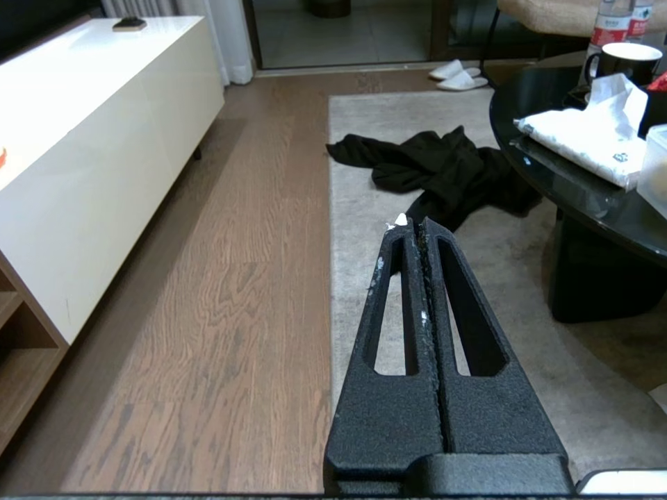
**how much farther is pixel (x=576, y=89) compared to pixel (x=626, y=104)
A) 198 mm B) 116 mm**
A)

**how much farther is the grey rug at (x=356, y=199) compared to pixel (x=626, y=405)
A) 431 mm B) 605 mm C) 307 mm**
B)

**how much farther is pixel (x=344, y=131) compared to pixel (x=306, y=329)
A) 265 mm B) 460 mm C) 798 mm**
C)

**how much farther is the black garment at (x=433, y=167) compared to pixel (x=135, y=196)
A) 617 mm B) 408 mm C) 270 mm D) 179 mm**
C)

